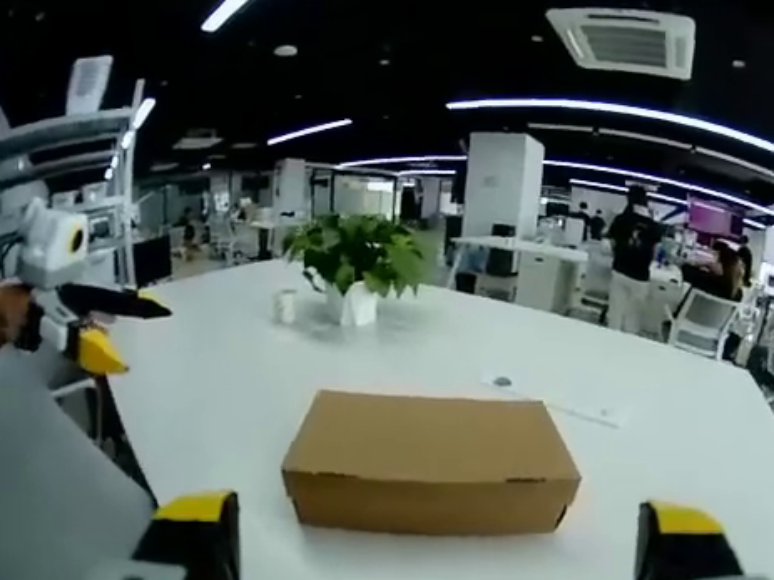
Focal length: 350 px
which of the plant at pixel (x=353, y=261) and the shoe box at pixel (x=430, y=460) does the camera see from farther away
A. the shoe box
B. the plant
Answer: B
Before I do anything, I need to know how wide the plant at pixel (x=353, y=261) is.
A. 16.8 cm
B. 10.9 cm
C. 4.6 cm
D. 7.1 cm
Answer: A
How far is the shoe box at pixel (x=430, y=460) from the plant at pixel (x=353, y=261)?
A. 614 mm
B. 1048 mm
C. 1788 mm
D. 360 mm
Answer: A
